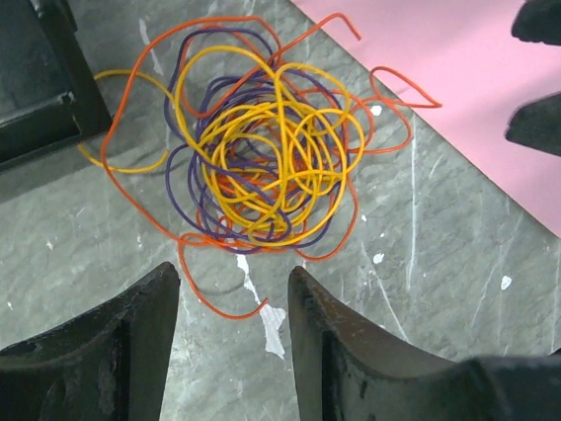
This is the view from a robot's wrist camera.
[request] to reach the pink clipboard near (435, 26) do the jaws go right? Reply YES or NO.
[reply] YES
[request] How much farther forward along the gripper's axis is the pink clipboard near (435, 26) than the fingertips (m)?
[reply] About 0.190 m.
